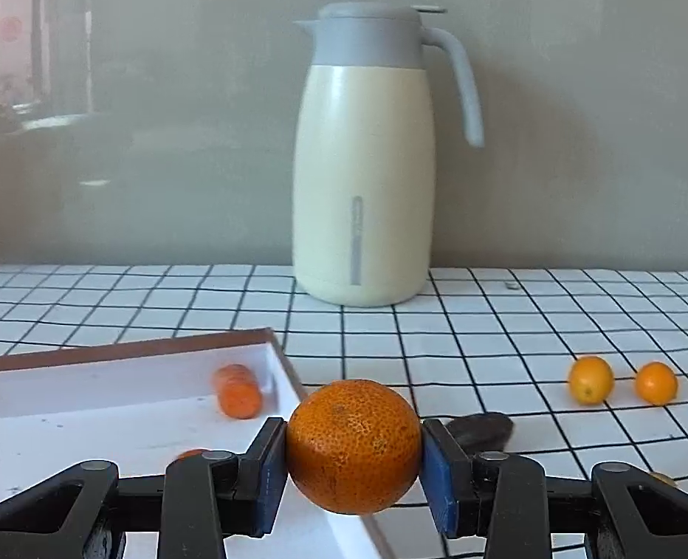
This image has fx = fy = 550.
> How far apart are the brown box at x=75, y=356 and the mandarin at x=353, y=447 in real space, point to point? Tell me briefly.
It's about 0.266 meters.
> Pick the farther one: the cream jug at x=365, y=159 or point x=451, y=514. Tell me briefly.
The cream jug at x=365, y=159 lies farther out.
> Depth reading at the brown box at x=75, y=356? Tell me briefly.
It's 0.327 meters away.
> i need the depth for the mandarin at x=353, y=447
Tell me briefly.
Its depth is about 0.128 meters.
> Which one's further back, point x=6, y=235 or point x=250, y=467? Tell me briefly.
point x=6, y=235
> Work out how far point x=246, y=501 is from the camera's viewpoint. Tell me briefly.
The camera is 0.098 meters from point x=246, y=501.
